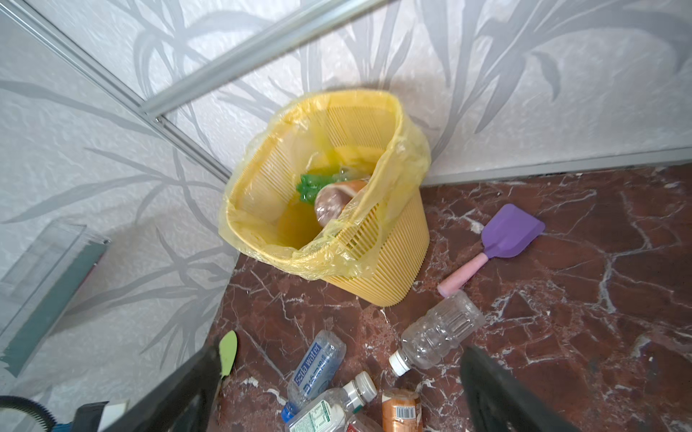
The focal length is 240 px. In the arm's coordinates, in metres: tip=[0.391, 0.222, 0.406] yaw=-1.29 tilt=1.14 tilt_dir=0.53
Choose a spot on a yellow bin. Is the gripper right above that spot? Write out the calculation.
Yellow bin: pixel (351, 128)
Spot straight below the gripper: (456, 387)
Error right in the image: about -0.047 m
Error up in the image: about 0.340 m
Image right, in the arm's axes = (cos(yaw), sin(yaw)) = (cos(-1.29), sin(-1.29)) = (0.277, -0.961)
Image up, in the arm's axes = (-sin(yaw), cos(yaw)) = (0.961, 0.277)
Move = error right * image right + error up * image up = -0.047 * (0.277, -0.961) + 0.340 * (0.961, 0.277) = (0.314, 0.139) m
New position = tip + move = (0.391, 0.222) + (0.314, 0.139) = (0.705, 0.361) m
Distance to move = sqrt(0.314^2 + 0.139^2) = 0.343 m
Lined up (within 0.02 m)? 0.343 >= 0.02, so no
